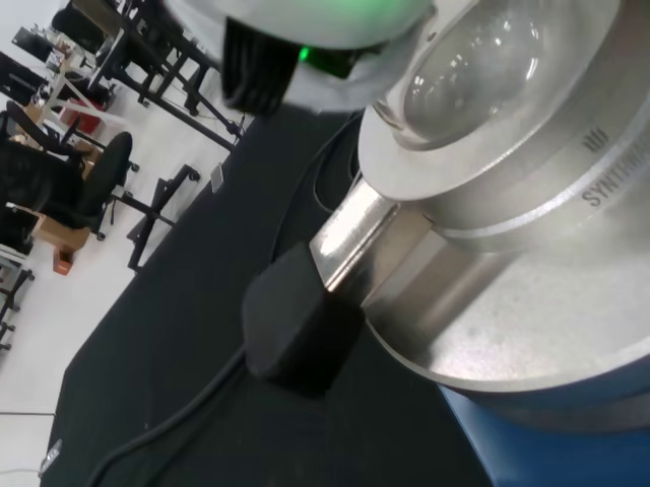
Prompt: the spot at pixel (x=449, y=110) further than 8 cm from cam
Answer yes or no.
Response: Yes

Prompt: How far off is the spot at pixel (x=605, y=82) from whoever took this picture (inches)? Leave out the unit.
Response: 4.9

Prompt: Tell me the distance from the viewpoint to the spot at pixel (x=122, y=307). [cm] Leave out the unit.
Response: 67.6

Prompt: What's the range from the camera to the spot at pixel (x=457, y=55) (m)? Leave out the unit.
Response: 0.159

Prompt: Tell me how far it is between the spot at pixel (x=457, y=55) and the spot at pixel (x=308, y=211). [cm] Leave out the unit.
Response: 29.7

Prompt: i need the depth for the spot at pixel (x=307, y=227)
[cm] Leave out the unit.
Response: 43.9

